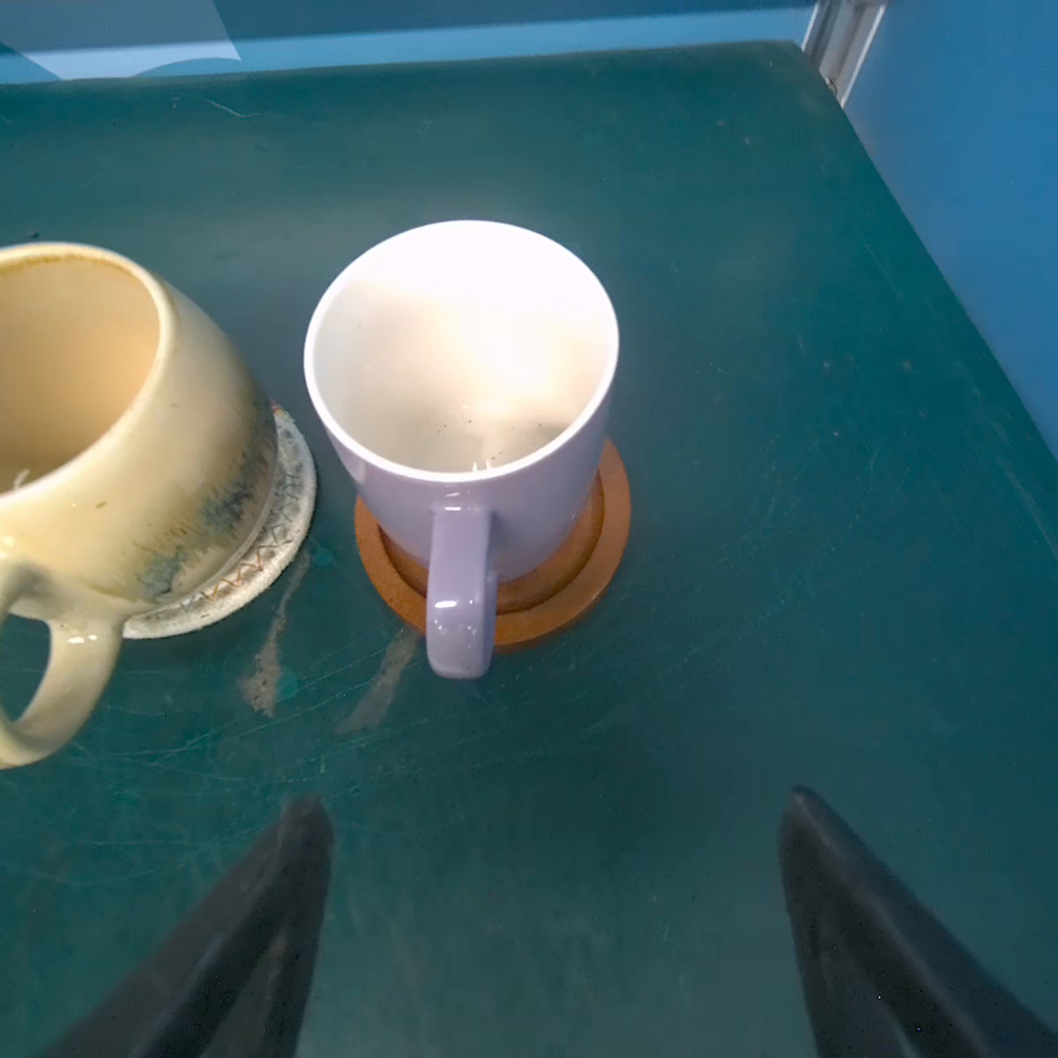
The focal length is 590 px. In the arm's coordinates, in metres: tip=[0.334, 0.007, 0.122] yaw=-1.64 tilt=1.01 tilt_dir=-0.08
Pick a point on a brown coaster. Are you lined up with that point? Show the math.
Brown coaster: pixel (550, 597)
Going straight down, the gripper lands at: (527, 848)
Error right in the picture ≈ 0.008 m
Error up in the picture ≈ 0.077 m
Picture right, in the arm's axes = (cos(yaw), sin(yaw)) = (cos(-1.64), sin(-1.64)) = (-0.069, -0.998)
Picture up, in the arm's axes = (-sin(yaw), cos(yaw)) = (0.998, -0.069)
Move = error right · picture right + error up · picture up = 0.008 · (-0.069, -0.998) + 0.077 · (0.998, -0.069) = (0.076, -0.013) m
Target = tip + move = (0.334, 0.007) + (0.076, -0.013) = (0.410, -0.006) m
Length of the move = √(0.076² + (-0.013)²) = 0.077 m
Lined up (within 0.02 m)? 0.077 ≥ 0.02, so no
